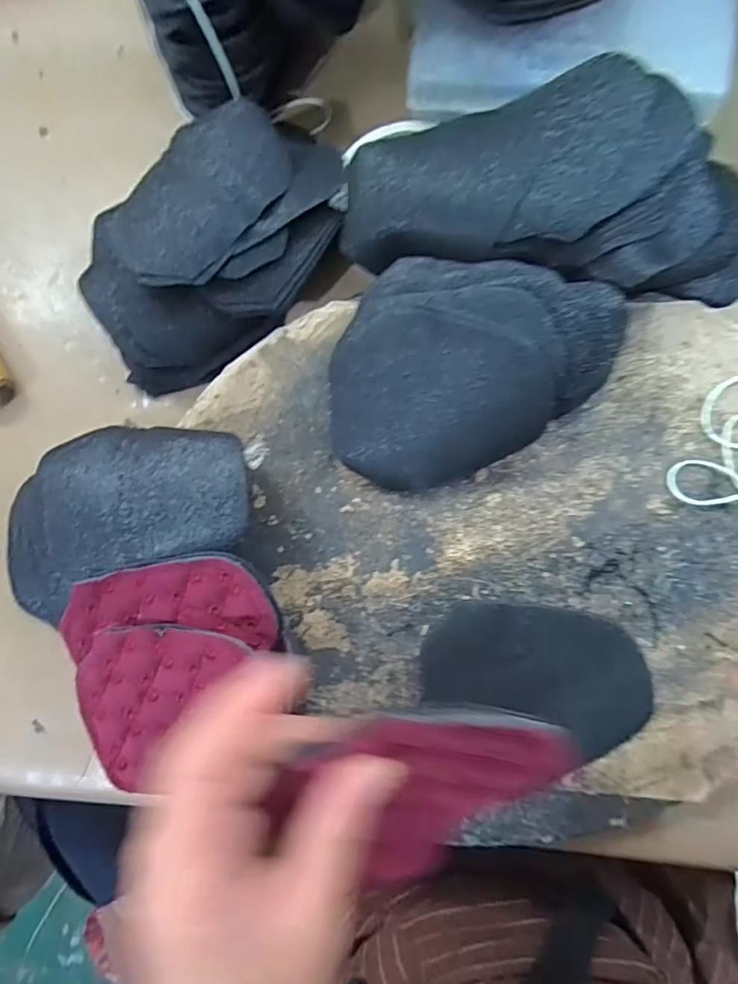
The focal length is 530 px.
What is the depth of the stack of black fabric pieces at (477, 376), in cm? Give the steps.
Endpoints: (329, 363), (614, 363)
True size ~ 14.0 cm
Apparent size = 614 - 329 = 285 px
Depth = focal length * true size / apparent size = 530 * 14.0 / 285 = 26.0 cm
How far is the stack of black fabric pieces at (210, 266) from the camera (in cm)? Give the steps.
Endpoints: (338, 152), (128, 379)
True size ~ 17.3 cm
Apparent size = sqrt((338 - 128)**2 + (379 - 152)**2) = 309 px
Depth = focal length * true size / apparent size = 530 * 17.3 / 309 = 29.7 cm
